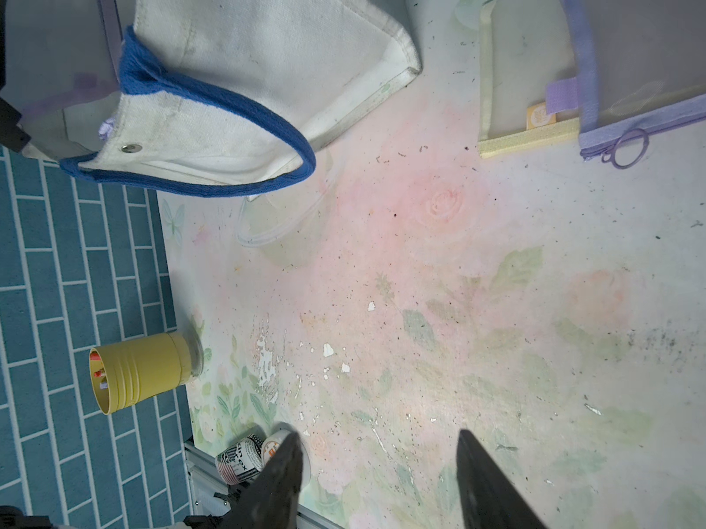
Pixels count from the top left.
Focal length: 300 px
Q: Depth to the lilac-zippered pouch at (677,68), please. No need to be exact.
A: 19 cm
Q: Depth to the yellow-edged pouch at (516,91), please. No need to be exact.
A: 25 cm
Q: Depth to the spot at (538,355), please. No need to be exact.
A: 25 cm
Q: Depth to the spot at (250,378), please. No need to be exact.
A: 54 cm
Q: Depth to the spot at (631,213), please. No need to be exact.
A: 21 cm
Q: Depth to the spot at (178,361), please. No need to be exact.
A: 61 cm
